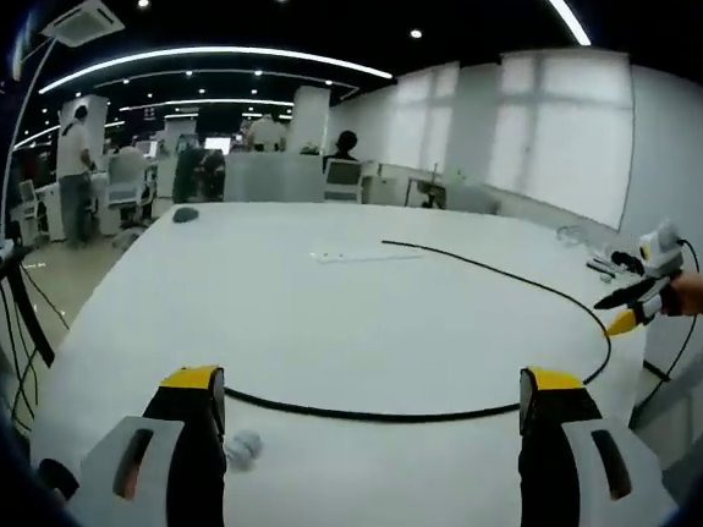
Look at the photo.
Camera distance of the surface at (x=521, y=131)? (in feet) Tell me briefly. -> It's roughly 7.1 feet from the lens.
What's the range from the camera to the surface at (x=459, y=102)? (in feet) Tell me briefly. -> That's 9.5 feet.
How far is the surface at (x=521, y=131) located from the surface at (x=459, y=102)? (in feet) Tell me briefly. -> Around 3.8 feet, point to point.
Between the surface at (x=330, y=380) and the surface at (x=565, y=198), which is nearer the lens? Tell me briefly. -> Looks like the surface at (x=330, y=380).
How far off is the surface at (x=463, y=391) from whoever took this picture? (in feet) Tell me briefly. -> Looks like 0.8 feet.
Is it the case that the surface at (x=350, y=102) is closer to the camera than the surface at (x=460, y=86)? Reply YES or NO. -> NO
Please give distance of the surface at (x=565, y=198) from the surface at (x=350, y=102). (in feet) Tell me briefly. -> About 18.4 feet apart.
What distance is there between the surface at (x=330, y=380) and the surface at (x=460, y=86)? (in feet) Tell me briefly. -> Estimated: 13.1 feet.
